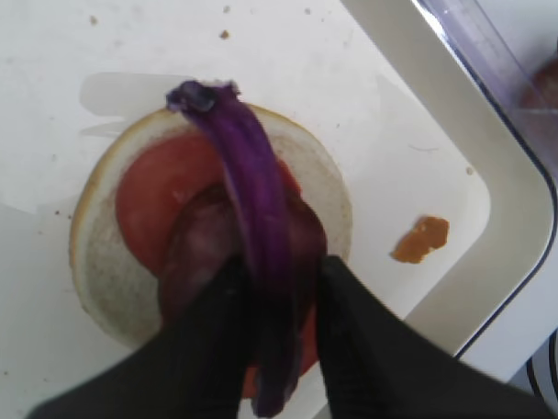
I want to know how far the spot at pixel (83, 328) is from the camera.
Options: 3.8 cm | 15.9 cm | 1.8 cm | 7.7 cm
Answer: 15.9 cm
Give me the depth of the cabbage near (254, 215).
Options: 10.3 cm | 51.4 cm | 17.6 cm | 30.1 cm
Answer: 10.3 cm
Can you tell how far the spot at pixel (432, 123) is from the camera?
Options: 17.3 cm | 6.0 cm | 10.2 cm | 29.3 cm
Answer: 17.3 cm
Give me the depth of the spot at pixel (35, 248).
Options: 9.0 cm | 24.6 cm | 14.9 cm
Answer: 14.9 cm
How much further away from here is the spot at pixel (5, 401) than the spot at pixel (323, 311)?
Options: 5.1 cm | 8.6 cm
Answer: 5.1 cm
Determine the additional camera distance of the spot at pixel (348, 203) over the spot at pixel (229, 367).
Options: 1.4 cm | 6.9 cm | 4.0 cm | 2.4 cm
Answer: 6.9 cm
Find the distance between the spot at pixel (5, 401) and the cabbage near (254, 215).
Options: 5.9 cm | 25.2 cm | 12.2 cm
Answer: 12.2 cm
